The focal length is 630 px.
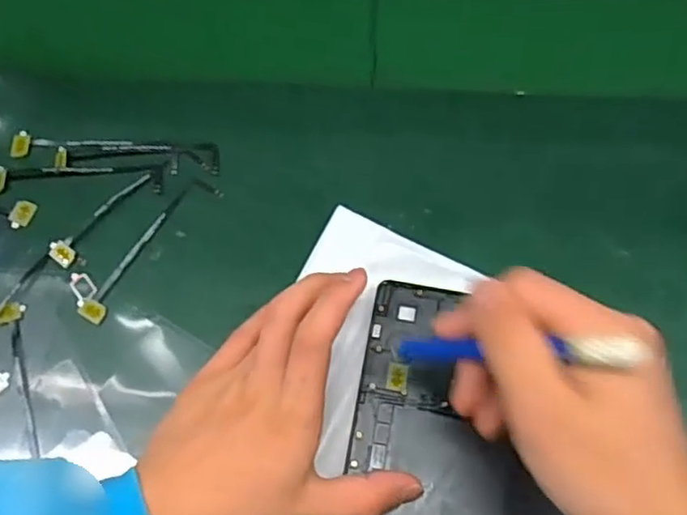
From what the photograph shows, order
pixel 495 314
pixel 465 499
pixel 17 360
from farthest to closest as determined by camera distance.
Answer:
pixel 17 360, pixel 465 499, pixel 495 314

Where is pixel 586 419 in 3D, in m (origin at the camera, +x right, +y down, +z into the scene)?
(0.085, 0.057, 0.220)

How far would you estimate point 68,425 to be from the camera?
1.082ft

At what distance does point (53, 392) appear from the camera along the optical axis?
33.7 centimetres

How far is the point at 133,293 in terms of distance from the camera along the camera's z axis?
0.36 metres

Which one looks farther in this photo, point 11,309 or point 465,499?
point 11,309

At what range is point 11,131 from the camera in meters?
0.40

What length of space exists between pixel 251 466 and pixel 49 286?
17.1 cm

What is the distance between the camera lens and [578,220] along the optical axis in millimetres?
380

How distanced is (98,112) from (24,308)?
13.6 centimetres

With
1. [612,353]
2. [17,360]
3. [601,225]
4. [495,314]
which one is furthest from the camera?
[601,225]

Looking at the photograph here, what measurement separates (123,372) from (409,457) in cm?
15.9

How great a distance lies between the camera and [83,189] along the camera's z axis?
0.38 metres

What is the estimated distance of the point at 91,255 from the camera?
0.37 m

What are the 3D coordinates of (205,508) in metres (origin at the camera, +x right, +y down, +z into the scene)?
(-0.058, 0.106, 0.266)

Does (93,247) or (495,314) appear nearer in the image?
(495,314)

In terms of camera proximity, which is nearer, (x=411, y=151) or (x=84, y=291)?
(x=84, y=291)

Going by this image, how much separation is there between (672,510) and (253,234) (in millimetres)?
255

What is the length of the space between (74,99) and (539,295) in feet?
1.07

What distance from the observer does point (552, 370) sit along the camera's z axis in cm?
22.5

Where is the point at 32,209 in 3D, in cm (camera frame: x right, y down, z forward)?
(-18.7, -2.9, 37.9)

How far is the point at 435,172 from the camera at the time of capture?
394 mm

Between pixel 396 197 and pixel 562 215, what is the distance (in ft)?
0.33
